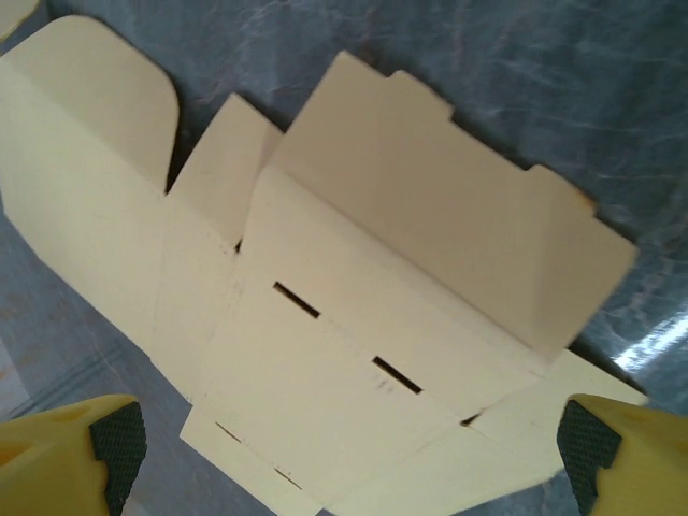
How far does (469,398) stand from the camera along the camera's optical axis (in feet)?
0.445

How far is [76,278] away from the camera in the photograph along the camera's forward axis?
0.262 meters

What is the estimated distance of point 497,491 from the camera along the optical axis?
16.7 centimetres

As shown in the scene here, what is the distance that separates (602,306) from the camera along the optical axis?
4.72 inches

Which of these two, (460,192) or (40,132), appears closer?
(460,192)

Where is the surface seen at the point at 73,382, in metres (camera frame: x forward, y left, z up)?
(0.519, 0.343, -0.159)

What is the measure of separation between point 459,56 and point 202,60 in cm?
9.7

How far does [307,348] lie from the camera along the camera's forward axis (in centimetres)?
16.6

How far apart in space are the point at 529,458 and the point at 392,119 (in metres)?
0.126

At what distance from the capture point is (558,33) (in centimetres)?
9.5

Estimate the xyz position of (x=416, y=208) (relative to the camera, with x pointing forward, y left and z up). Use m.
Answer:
(0.116, -0.019, 0.013)

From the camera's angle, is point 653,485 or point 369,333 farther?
point 369,333

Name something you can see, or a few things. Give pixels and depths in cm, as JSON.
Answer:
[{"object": "paper box", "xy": [355, 324], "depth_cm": 14.4}]

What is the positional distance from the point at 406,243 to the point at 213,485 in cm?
41.0

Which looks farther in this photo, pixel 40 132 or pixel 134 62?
pixel 40 132

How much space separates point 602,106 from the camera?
0.097 meters

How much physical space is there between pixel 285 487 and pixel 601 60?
265 mm

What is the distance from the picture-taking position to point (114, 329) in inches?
13.67
